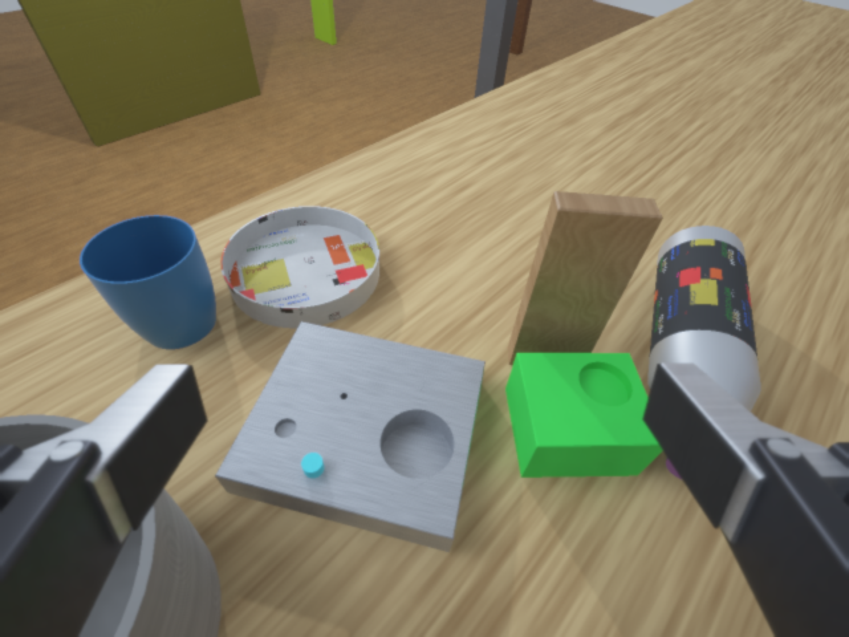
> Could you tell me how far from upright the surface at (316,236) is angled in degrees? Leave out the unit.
90
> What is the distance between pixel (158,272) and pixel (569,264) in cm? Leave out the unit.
24.5
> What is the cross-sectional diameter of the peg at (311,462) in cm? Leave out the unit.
0.9
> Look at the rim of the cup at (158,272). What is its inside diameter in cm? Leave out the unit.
5.4
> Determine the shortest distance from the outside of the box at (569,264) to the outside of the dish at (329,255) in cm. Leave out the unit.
9.8
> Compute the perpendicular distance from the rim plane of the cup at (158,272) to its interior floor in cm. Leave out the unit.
5.9
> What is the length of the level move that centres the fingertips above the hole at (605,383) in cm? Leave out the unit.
11.7
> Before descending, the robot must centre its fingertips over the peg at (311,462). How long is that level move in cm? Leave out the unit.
5.3
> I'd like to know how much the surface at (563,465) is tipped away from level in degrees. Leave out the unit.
90
